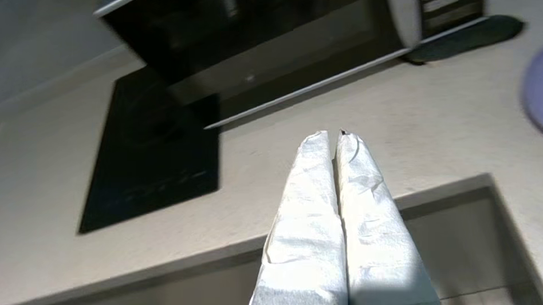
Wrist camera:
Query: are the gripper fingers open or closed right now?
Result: The two fingers look closed, or very nearly so, with just a thin gap between them.
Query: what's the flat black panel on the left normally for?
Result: Cooking, it looks like a cooktop.
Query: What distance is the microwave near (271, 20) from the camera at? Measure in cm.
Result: approximately 51.2 cm
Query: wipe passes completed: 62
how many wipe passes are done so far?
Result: 62 wipe passes have been completed.
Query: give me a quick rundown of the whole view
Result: A pale kitchen counter seen at a tilt, with a flat black cooktop on the left and a dark microwave-like appliance along the top. Two silvery-white wrapped gripper fingers reach in from the bottom centre. There's a dark object at the upper right and part of a purple, rounded item at the right edge.
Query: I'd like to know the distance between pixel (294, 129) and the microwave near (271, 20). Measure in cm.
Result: approximately 18.4 cm
